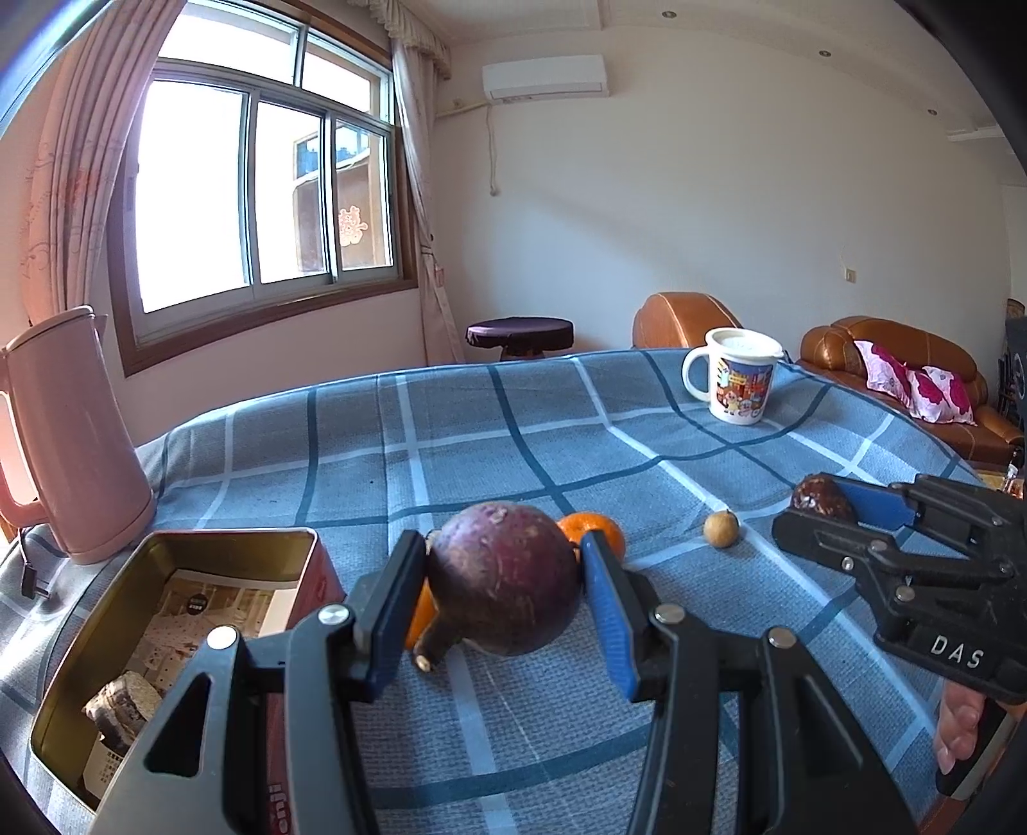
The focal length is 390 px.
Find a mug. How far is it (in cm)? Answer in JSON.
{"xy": [743, 358], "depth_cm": 36.7}
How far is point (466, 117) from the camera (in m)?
1.975
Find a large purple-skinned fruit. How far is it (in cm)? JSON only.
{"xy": [504, 572], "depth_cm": 10.2}
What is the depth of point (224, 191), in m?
0.947
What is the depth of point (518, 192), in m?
2.166
